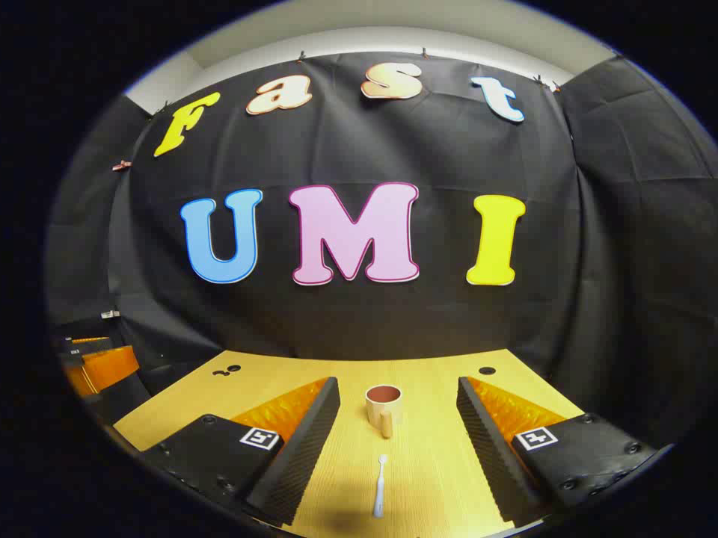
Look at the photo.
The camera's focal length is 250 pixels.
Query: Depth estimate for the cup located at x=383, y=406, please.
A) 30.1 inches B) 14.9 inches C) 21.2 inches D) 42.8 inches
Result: B
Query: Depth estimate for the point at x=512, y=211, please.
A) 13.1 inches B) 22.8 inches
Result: B
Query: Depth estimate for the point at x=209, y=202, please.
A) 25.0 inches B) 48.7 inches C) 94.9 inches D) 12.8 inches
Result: A
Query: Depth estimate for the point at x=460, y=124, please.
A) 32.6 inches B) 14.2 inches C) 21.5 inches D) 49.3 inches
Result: C
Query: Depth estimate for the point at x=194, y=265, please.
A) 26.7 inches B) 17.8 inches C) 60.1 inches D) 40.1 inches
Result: A
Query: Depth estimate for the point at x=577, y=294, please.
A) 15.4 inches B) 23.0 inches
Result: B
